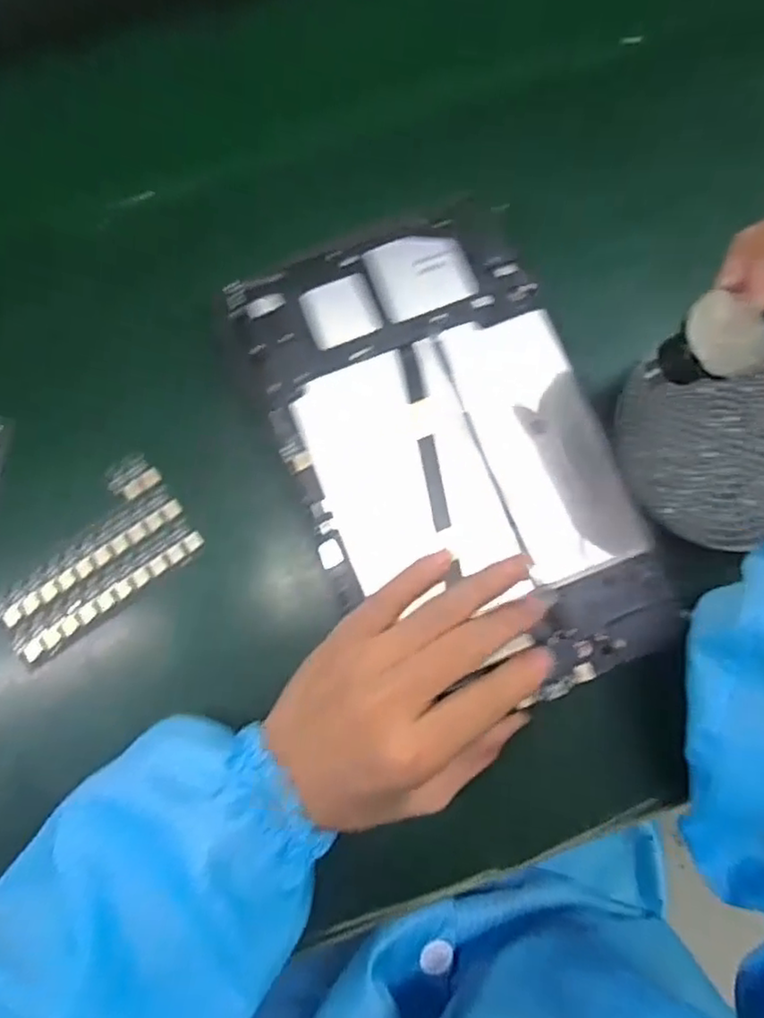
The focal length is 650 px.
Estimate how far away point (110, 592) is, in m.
0.312
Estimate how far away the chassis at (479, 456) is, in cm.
31.2
